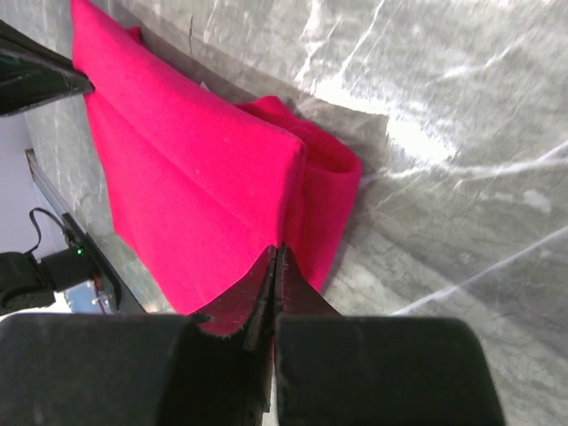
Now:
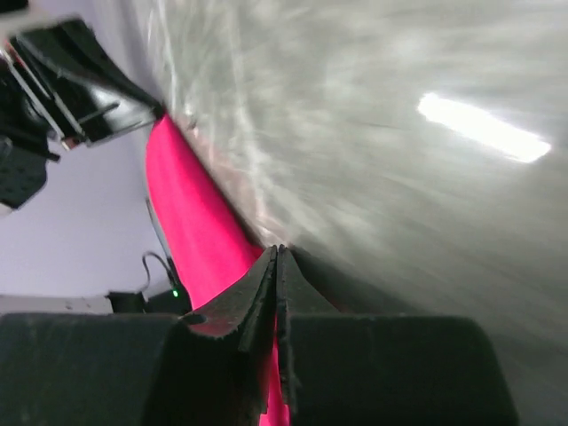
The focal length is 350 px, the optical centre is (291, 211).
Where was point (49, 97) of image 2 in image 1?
out of view
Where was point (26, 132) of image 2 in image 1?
out of view
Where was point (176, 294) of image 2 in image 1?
[81, 253]
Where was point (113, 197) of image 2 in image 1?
out of view
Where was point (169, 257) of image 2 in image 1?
[64, 213]
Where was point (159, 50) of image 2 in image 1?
out of view
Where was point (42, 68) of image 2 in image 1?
out of view
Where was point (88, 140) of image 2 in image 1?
out of view
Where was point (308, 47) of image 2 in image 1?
out of view
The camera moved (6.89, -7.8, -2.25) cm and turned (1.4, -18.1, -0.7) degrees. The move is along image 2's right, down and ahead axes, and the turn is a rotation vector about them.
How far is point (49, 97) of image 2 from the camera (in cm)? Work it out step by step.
In image 1: out of view, so can't triangulate
Depth ≈ 29.2 cm
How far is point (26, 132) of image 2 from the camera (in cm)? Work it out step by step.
In image 1: out of view, so can't triangulate
Depth ≈ 36.2 cm
